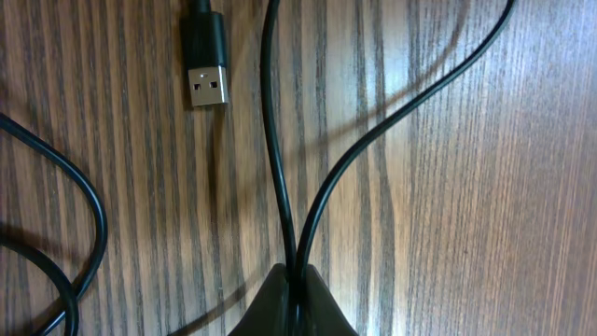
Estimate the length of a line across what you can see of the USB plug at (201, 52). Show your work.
Real size: about 1.5 cm
Edge pixels: (183, 54), (226, 50)
Size in pixels = sqrt((226 - 183)^2 + (54 - 50)^2) = 43 px
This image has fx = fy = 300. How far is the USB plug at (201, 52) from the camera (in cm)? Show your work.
Distance = focal length * real size / size in pixels = 300 * 1.5 / 43 = 10.5 cm
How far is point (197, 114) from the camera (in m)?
0.110
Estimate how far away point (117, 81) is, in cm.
10.2
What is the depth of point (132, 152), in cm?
10.6
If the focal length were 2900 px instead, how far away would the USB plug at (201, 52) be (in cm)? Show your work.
Distance = focal length * real size / size in pixels = 2900 * 1.5 / 43 = 101.2 cm
